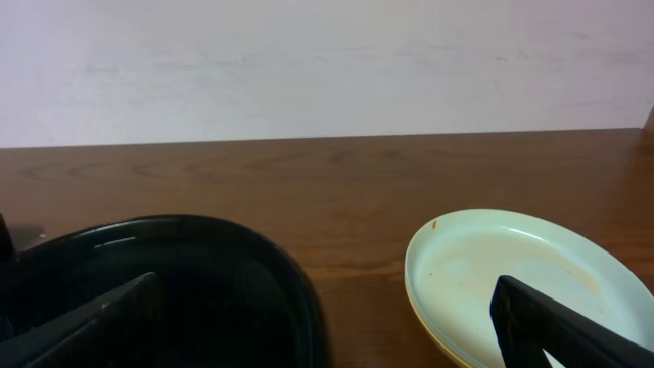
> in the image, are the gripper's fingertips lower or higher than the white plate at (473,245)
Lower.
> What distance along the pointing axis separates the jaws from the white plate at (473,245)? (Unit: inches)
8.1 inches.
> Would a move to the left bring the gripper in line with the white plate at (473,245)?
No
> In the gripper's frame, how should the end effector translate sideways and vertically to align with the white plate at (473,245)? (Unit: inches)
Right 5.9 inches; down 4.9 inches.
